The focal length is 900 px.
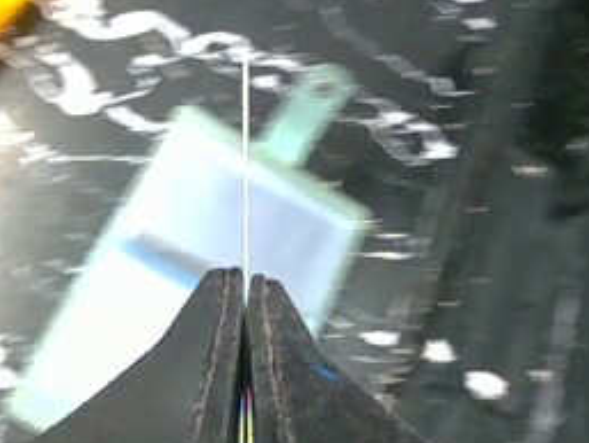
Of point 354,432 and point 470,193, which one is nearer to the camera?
point 354,432

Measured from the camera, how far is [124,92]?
0.42m

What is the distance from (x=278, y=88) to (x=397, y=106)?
0.07 metres

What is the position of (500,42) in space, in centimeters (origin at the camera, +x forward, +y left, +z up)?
(50.3, -11.5, 10.0)

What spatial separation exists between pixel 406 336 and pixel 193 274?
0.11 metres

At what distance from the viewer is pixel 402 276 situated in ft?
1.44

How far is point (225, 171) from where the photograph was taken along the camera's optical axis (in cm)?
41.6

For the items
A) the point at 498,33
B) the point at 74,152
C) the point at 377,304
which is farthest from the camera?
the point at 498,33

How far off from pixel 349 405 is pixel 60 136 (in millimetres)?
334

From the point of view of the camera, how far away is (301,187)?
42.8 cm

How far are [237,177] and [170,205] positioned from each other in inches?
1.37

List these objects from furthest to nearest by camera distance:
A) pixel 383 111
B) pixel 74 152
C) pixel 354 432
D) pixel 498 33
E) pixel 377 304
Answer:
pixel 498 33, pixel 383 111, pixel 377 304, pixel 74 152, pixel 354 432

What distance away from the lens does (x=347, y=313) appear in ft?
1.39

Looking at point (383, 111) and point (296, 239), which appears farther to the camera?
point (383, 111)

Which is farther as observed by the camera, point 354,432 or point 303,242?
point 303,242

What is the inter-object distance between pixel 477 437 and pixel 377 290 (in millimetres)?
84

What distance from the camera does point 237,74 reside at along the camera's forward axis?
0.44 metres

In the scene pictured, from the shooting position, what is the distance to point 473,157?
476 mm

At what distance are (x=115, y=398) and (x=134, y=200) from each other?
1.029 ft

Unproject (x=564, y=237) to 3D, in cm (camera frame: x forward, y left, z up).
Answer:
(48.1, -14.2, -0.8)

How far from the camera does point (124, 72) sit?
41.8cm

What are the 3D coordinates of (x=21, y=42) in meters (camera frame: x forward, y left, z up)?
(0.405, 0.126, 0.082)

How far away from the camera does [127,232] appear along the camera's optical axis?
392 mm
